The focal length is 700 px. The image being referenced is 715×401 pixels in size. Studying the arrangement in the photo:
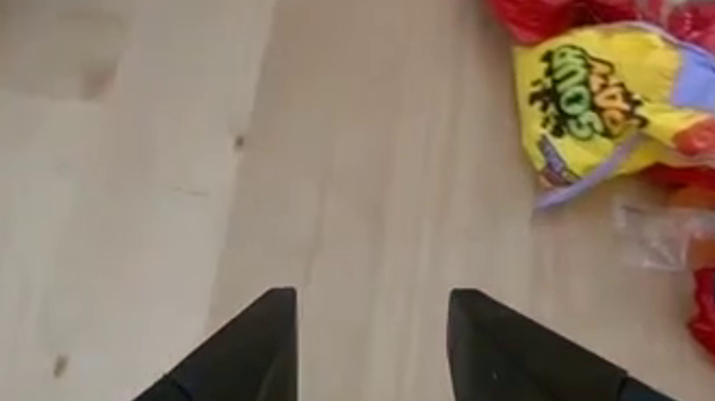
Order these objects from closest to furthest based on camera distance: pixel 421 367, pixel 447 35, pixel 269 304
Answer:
pixel 269 304 → pixel 421 367 → pixel 447 35

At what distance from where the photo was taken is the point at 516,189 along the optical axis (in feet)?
0.74

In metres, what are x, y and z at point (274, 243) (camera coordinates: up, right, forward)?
(-0.013, -0.025, 0.210)

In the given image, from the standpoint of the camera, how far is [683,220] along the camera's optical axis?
8.76 inches

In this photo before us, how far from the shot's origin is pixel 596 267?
0.718ft

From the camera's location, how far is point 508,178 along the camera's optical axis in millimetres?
226

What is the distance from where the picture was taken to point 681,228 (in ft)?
0.73

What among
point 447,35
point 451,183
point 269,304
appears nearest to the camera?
point 269,304

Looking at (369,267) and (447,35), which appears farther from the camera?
(447,35)

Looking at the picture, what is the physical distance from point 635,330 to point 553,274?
0.094 feet

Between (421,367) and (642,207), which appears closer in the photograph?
(421,367)

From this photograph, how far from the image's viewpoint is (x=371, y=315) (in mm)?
205

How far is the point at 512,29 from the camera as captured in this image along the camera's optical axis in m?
0.23

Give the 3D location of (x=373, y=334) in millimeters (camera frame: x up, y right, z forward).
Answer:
(-39, 4, 203)

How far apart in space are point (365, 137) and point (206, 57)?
0.194 ft

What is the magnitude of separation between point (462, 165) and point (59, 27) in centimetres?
14.1

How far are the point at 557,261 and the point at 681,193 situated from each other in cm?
4.6

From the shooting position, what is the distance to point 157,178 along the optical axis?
0.699ft

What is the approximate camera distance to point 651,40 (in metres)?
0.22

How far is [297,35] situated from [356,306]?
9.5 centimetres

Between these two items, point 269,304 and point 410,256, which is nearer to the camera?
point 269,304

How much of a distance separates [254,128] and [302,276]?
0.05m

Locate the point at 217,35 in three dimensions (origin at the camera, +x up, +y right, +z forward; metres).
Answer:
(0.055, -0.047, 0.234)
